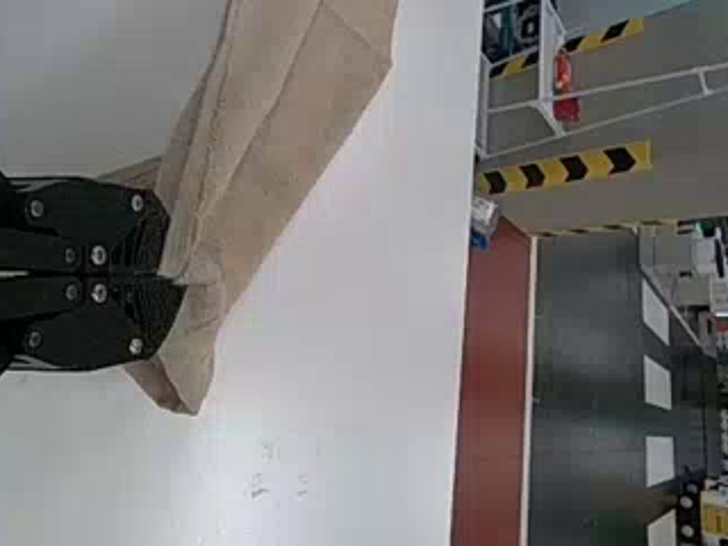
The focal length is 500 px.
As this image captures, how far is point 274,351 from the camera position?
40.7cm

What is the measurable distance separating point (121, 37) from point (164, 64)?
32 millimetres

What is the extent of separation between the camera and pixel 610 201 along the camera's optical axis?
2.487m

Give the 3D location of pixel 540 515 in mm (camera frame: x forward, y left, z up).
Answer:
(3004, -1065, -1467)

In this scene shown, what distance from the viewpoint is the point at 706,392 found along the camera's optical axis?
34.206 ft

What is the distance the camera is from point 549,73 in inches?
82.53

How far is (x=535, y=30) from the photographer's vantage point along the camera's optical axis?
8.377 feet

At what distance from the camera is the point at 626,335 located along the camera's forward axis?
5.262 m

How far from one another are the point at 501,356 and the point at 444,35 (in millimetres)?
2262

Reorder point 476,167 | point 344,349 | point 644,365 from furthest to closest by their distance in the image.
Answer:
point 644,365 → point 476,167 → point 344,349

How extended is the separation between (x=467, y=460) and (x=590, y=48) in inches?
79.57

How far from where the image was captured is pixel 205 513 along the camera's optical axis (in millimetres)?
347

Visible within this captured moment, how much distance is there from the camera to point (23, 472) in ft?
0.861

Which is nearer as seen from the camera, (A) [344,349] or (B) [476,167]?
(A) [344,349]

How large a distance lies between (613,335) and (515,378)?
8.155 ft

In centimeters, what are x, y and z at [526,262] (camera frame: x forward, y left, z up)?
(311.9, -101.6, 6.4)

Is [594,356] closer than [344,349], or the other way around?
[344,349]

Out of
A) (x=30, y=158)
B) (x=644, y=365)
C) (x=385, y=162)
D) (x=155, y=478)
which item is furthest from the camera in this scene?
(x=644, y=365)

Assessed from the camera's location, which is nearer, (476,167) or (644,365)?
(476,167)

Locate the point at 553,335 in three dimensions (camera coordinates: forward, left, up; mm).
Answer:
(3442, -1309, -433)

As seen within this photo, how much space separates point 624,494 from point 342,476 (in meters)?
5.253

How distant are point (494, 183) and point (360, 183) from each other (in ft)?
6.959

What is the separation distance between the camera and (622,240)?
5.397 meters
